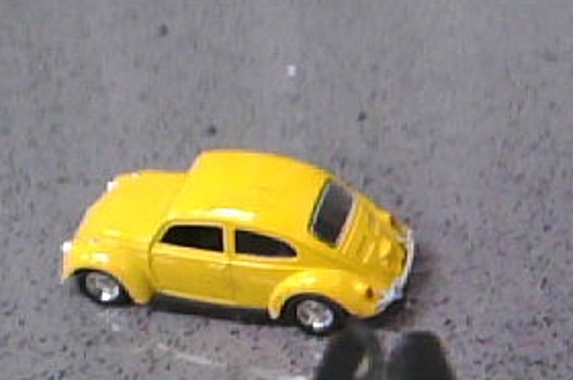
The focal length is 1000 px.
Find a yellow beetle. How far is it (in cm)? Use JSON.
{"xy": [248, 227], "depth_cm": 29.3}
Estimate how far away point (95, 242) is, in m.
0.31
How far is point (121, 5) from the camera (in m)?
0.49
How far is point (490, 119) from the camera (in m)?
0.40
